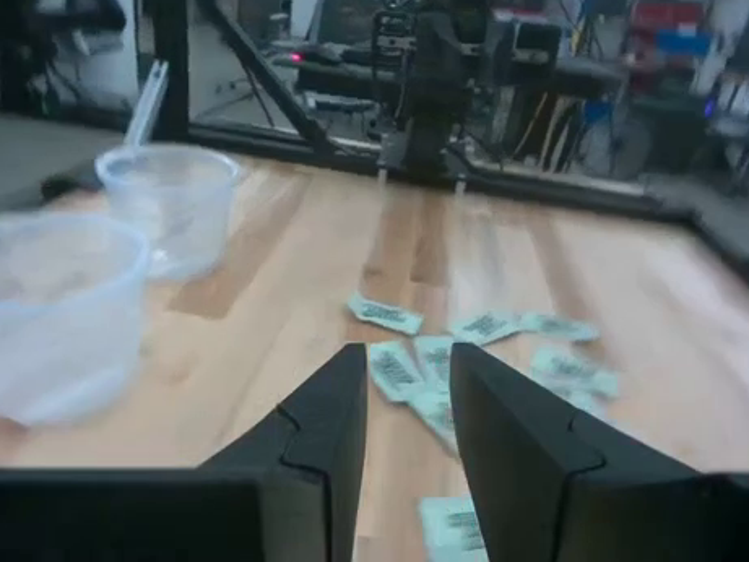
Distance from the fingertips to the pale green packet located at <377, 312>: 311 mm.
